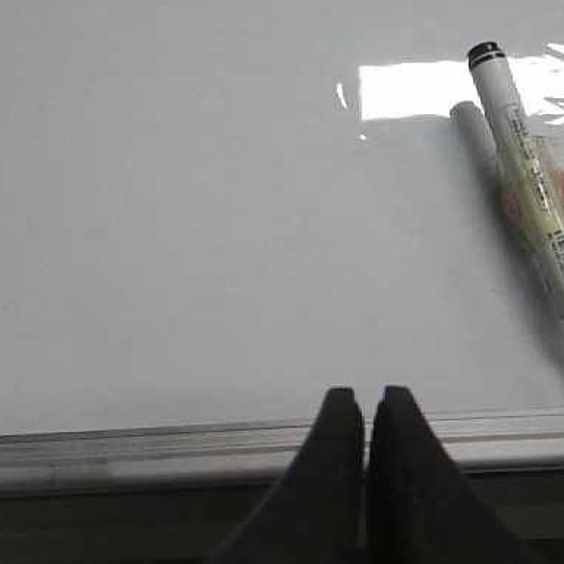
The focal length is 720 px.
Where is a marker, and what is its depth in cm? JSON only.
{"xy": [517, 147], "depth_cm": 27.6}
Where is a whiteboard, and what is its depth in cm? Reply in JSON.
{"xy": [195, 197], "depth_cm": 29.3}
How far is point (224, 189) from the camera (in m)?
0.295
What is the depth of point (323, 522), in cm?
7.5
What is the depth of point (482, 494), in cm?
26.9
